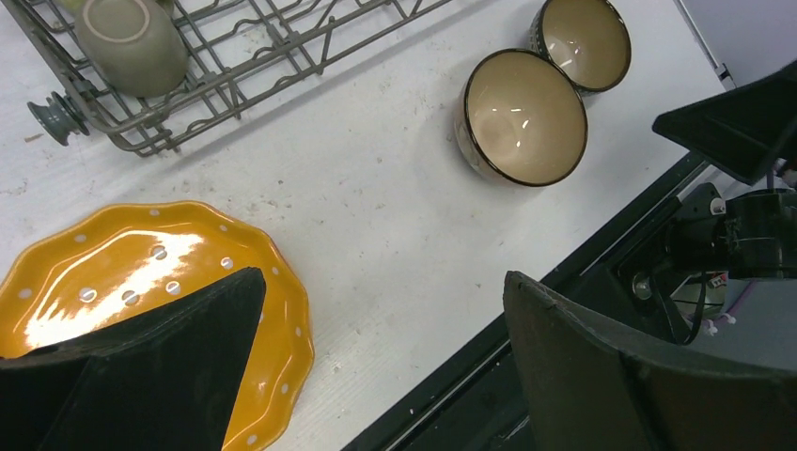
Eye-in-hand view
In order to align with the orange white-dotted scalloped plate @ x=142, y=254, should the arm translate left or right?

left

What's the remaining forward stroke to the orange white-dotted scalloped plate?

approx. 8 cm

